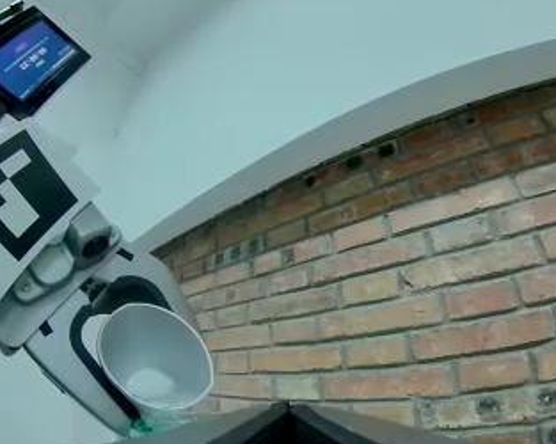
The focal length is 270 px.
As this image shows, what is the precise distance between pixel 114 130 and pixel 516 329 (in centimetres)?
211.1

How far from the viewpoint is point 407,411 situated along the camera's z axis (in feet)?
1.130

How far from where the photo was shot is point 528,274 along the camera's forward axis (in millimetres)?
322

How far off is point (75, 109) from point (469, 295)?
2.068m

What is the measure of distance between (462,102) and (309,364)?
1.965 ft

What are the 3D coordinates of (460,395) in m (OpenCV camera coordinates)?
(0.288, 0.260, 0.309)

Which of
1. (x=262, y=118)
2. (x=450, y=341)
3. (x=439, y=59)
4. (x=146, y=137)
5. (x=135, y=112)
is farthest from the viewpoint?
(x=135, y=112)

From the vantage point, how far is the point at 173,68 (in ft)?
4.578

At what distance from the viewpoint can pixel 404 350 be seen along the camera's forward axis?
39.3cm

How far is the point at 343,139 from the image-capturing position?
1.779ft

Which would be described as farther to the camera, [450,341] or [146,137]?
[146,137]

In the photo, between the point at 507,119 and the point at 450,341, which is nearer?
the point at 450,341

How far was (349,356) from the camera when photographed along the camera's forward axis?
446 mm

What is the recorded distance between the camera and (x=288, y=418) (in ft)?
0.284

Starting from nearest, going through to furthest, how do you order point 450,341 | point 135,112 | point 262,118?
point 450,341 → point 262,118 → point 135,112

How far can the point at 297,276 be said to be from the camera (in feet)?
1.930

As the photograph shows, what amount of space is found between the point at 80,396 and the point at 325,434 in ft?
0.447

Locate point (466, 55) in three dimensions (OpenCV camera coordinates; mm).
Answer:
(315, -300, 379)

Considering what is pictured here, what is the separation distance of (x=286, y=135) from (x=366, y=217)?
0.238 meters

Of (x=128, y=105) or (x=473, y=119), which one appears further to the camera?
(x=128, y=105)

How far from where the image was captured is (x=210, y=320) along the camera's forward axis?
706mm

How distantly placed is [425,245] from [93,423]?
1.412m

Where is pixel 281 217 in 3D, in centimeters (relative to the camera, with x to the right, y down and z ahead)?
(0.9, -1.2, 68.5)
